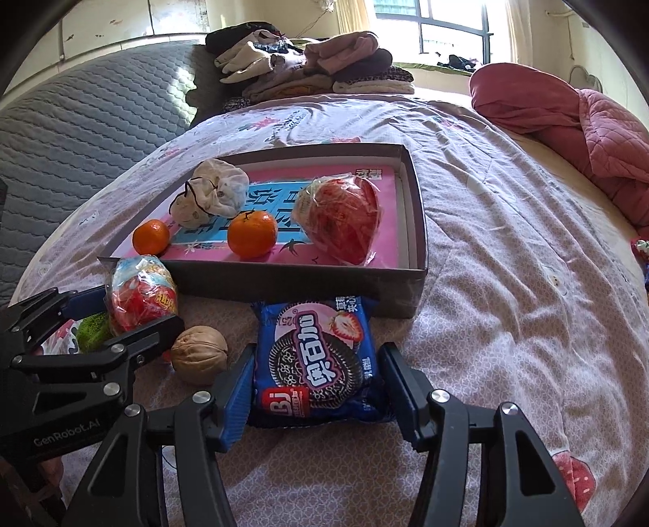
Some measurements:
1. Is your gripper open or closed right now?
My gripper is open, with its jaws spread apart around a packet.
2. between the point at (347, 151) and the walnut at (199, 355) which is further from camera
the point at (347, 151)
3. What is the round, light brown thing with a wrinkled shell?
A walnut.
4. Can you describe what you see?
I see a bed with a patterned sheet, where a shallow box holds two orange fruits and two wrapped bundles, while a blue packet and a walnut lie in front of it near my gripper, and folded clothes are piled behind.
5. The point at (137, 328) or the point at (175, 414), which one's closer?
the point at (175, 414)
6. Camera-wise, the point at (373, 301) or the blue cookie packet at (321, 357), which is closer?
the blue cookie packet at (321, 357)
